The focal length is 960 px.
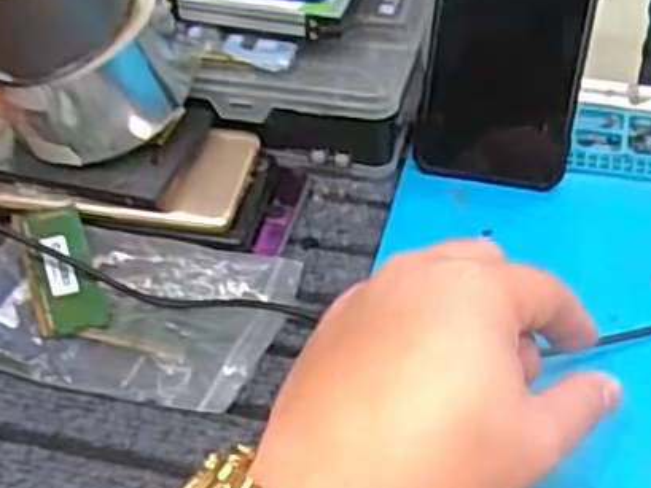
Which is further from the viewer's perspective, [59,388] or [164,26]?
[164,26]

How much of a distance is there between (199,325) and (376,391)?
160 mm

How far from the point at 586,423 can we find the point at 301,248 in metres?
0.190

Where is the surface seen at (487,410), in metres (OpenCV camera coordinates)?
(0.050, 0.052, 0.293)

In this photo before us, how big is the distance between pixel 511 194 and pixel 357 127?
0.087 metres

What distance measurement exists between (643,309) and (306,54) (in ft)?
0.683

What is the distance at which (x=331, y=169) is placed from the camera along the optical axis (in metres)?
0.510

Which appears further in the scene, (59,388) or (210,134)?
(210,134)

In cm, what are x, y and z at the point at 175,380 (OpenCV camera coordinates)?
(-6.4, 5.8, 40.5)

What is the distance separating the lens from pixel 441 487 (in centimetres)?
28.2

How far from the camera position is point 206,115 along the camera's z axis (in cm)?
50.0

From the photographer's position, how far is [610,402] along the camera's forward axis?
353 mm

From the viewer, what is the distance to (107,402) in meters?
0.414

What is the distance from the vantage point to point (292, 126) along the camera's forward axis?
19.83 inches

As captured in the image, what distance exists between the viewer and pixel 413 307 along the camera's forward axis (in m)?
0.311

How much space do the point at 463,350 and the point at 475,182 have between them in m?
0.216

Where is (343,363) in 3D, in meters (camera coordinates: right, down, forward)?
(0.006, 0.039, 0.309)

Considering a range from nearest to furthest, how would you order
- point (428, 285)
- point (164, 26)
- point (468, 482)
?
point (468, 482), point (428, 285), point (164, 26)

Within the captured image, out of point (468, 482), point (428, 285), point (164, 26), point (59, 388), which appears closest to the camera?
point (468, 482)

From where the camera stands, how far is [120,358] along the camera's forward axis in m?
0.422

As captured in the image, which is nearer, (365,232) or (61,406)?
(61,406)

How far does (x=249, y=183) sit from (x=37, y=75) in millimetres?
114

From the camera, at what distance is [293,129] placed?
0.504 m
